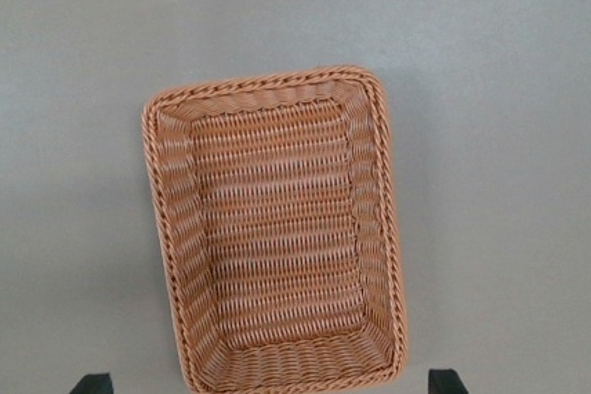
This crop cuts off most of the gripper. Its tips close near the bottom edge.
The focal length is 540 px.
Tell me how the hand must move, in its own frame, to be at the basket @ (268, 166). Answer in a sentence. My fingers reach the basket once I move 1.1 inches left, 1.2 inches up and 17.2 inches forward.
